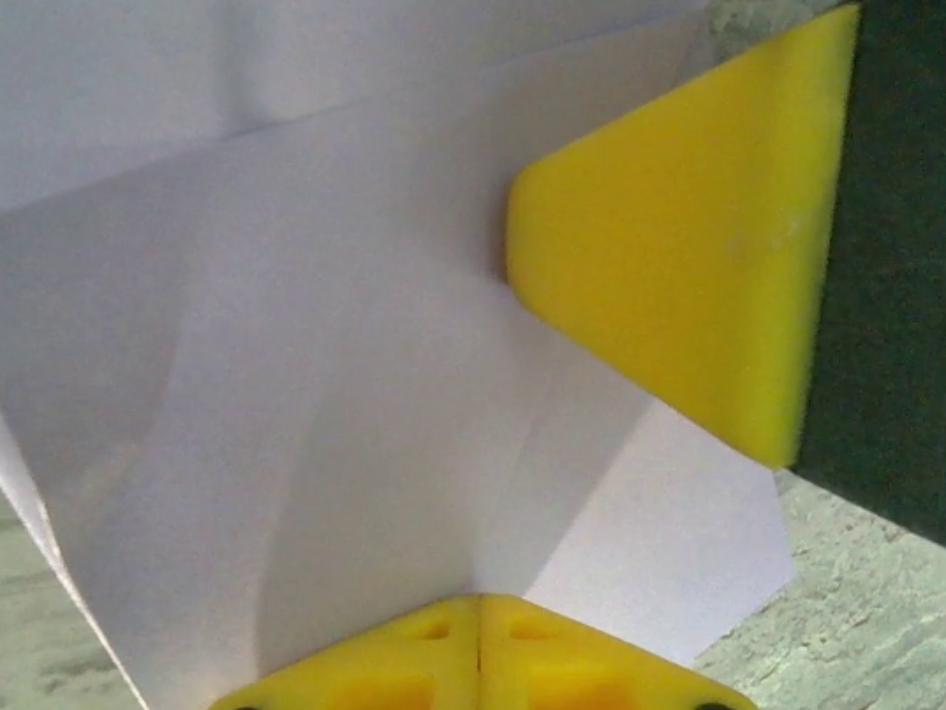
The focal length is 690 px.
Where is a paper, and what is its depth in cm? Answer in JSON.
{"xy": [275, 400], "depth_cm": 7.1}
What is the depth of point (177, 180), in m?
0.06
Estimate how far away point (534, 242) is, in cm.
7.6
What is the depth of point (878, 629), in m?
0.17
